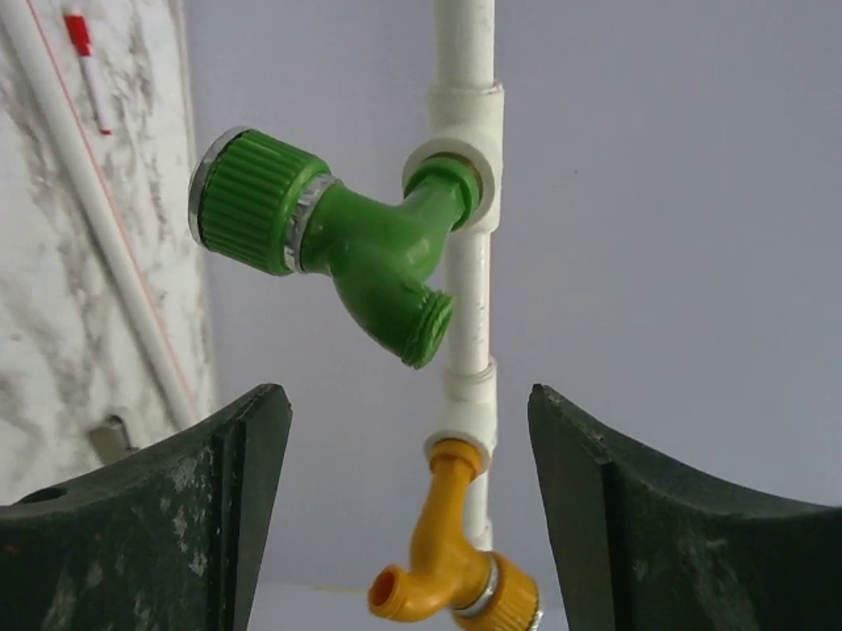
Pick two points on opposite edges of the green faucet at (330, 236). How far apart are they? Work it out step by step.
Physical span ≈ 6.8 cm
Opposite edges: (190, 202), (437, 262)
Span in pixels = √((437 − 190)² + (262 − 202)²) = 254 px
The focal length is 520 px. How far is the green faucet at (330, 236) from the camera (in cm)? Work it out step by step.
Distance from the camera = focal length × physical span / span in pixels = 520 × 6.8 / 254 = 13.9 cm
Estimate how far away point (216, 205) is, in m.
0.136
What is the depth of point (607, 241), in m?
0.621
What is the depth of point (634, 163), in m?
0.597
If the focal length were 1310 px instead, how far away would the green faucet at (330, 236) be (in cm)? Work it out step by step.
Distance from the camera = focal length × physical span / span in pixels = 1310 × 6.8 / 254 = 35.1 cm
